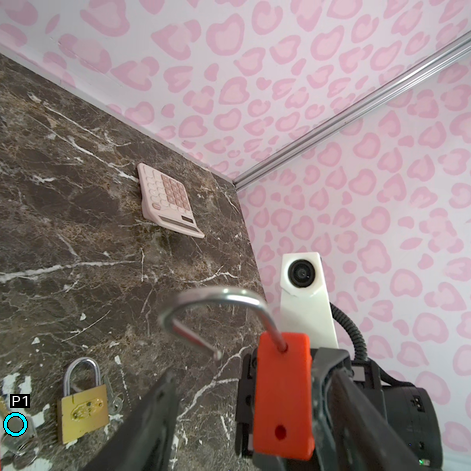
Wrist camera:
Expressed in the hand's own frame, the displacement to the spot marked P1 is 21.4 centimetres left, 16.5 centimetres down and 8.4 centimetres forward.
